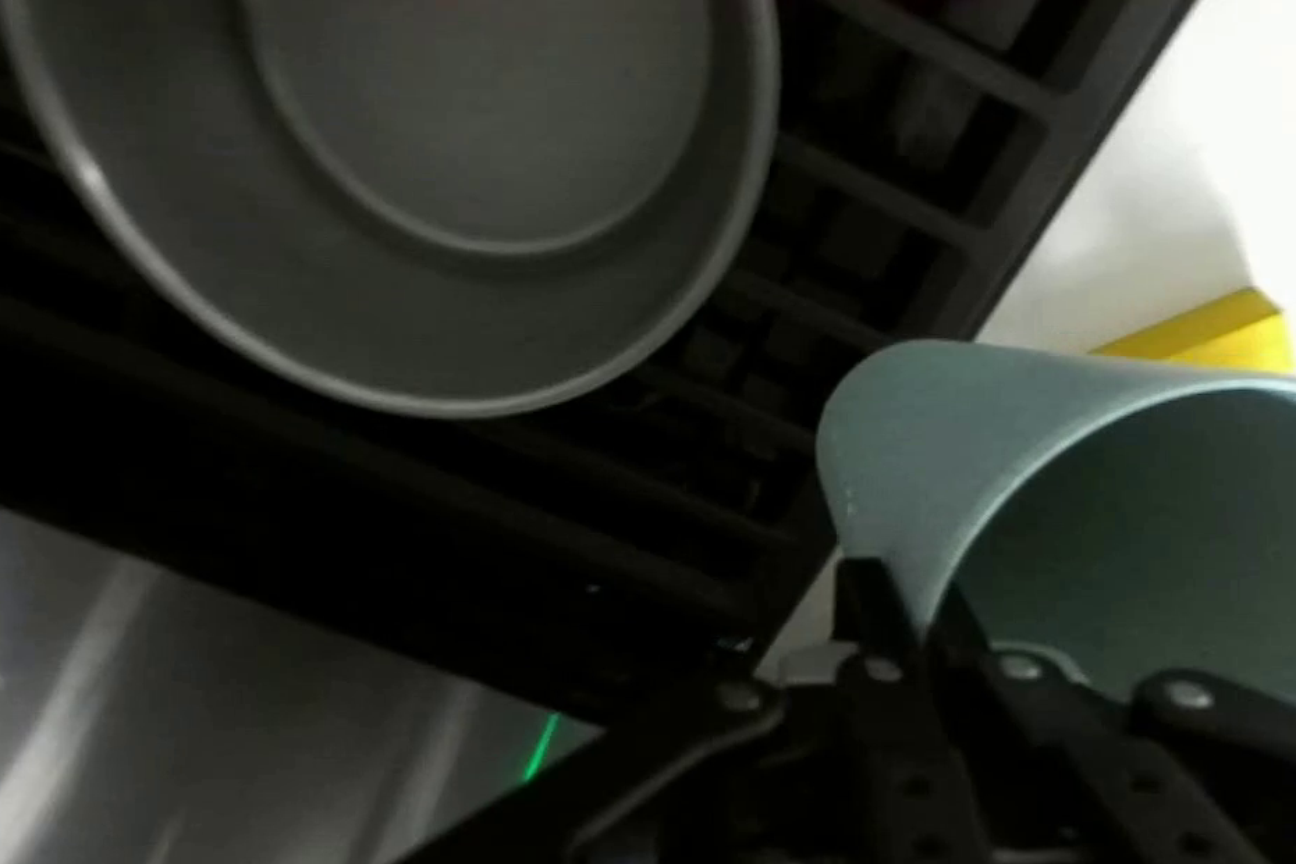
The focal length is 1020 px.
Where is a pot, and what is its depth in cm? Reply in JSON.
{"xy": [480, 125], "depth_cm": 36.1}
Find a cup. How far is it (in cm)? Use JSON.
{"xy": [1218, 544], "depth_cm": 19.8}
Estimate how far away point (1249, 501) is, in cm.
19.0
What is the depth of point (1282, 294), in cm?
41.3
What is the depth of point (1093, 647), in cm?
21.8
